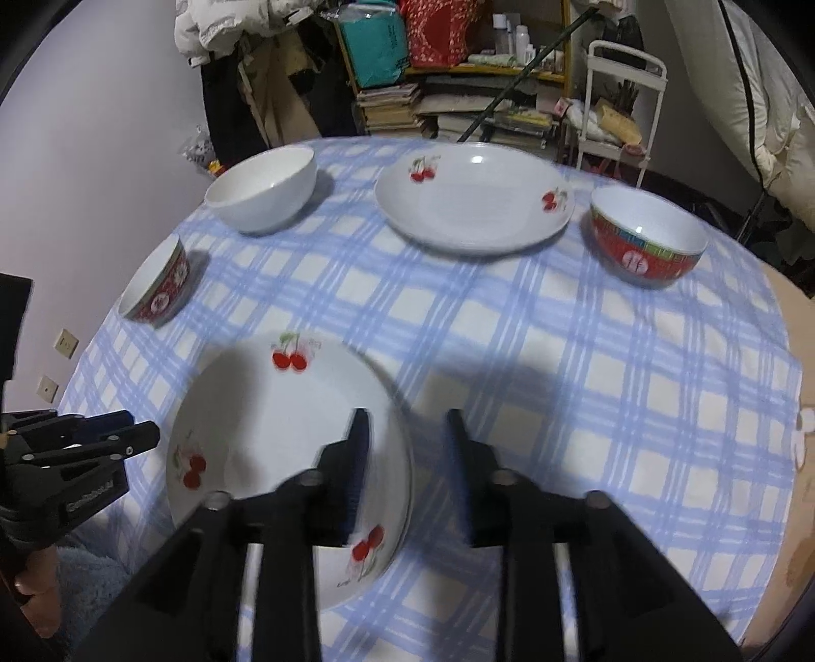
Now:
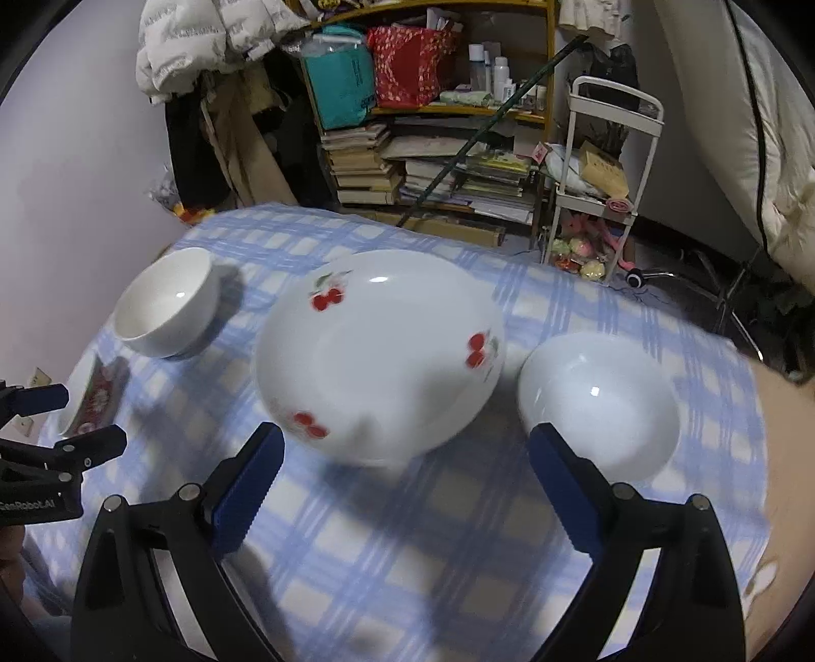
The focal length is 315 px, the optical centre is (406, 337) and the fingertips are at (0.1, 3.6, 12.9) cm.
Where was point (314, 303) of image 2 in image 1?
[412, 177]
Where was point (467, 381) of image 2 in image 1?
[548, 218]
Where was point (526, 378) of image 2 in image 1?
[591, 217]
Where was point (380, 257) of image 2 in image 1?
[462, 148]
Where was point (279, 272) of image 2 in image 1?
[368, 167]
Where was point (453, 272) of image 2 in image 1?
[525, 157]
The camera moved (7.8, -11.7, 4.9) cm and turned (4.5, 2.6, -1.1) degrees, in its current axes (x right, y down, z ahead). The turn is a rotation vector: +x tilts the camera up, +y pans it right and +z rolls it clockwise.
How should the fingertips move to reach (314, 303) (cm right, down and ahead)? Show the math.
Same point in image 1: (412, 177)
Lens distortion: too large to triangulate
Depth ≈ 27.1 cm
Right of the camera ≈ -8.2 cm
Down from the camera ≈ -3.0 cm
Offset = (right, down, depth) - fingertips = (-8.2, -3.0, 27.1) - (0.1, 3.6, 12.9) = (-8.3, -6.6, 14.2) cm
If I closed now, would that point be between the fingertips? no
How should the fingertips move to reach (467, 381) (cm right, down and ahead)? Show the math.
Same point in image 1: (548, 218)
Lens distortion: too large to triangulate
Depth ≈ 21.6 cm
Right of the camera = (x - centre x) · depth / focal length = (467 - 406) · 21.6 / 315 = 4.2 cm
Down from the camera = (y - centre y) · depth / focal length = (381 - 337) · 21.6 / 315 = 3.0 cm
Offset = (right, down, depth) - fingertips = (4.2, 3.0, 21.6) - (0.1, 3.6, 12.9) = (4.1, -0.6, 8.7) cm
If I closed now, would that point be between the fingertips? no
